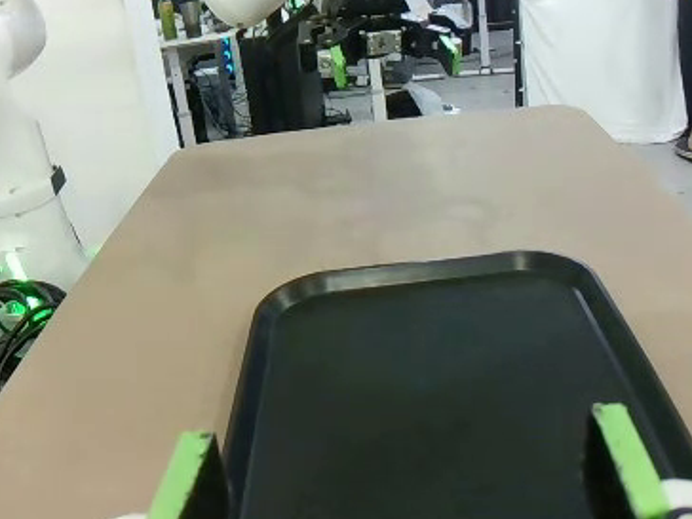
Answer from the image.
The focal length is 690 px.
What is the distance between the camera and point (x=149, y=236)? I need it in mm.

705

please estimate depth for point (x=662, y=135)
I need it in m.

3.172

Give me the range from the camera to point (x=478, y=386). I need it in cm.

41.4

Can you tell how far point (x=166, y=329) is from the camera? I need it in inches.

20.8

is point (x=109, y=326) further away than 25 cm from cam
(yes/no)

yes

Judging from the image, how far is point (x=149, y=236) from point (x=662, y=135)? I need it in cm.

309.9

